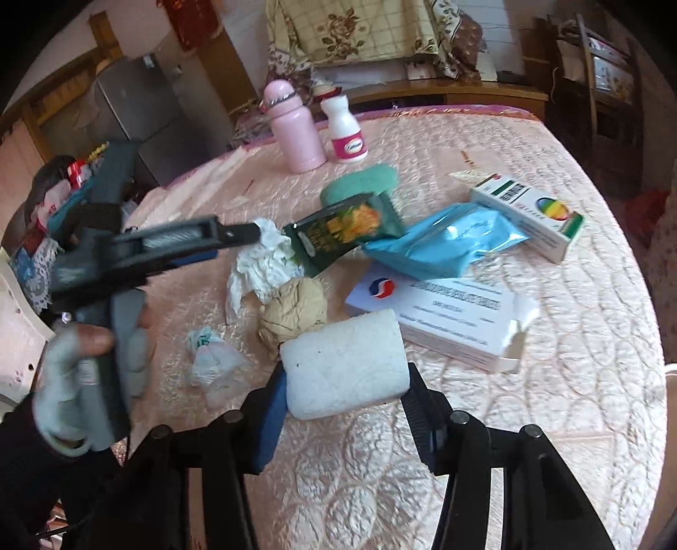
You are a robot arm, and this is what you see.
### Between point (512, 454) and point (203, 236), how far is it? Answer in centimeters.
18.7

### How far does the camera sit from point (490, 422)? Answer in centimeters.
11.7

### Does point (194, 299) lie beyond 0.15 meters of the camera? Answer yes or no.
yes

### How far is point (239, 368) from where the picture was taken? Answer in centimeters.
19.4

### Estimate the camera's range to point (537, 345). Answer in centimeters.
13.2

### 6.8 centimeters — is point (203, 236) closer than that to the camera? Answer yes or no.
no

